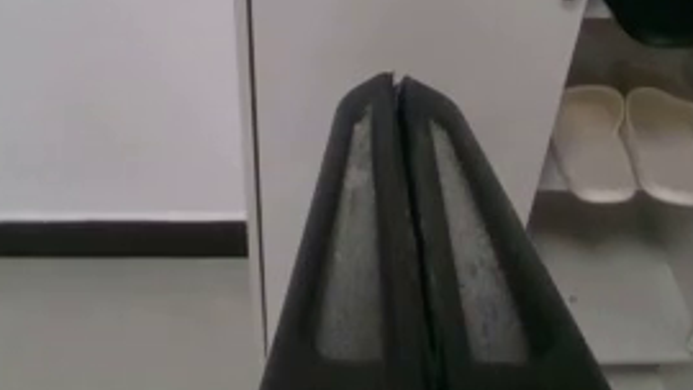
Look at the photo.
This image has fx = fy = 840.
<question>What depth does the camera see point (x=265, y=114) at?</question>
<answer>About 0.617 meters</answer>
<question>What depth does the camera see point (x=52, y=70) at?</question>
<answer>About 0.918 meters</answer>
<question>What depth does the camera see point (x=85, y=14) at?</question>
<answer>About 0.869 meters</answer>
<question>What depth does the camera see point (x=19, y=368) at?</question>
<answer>About 1.023 meters</answer>
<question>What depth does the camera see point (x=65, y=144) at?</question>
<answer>About 0.999 meters</answer>
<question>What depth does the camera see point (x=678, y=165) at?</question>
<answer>About 0.812 meters</answer>
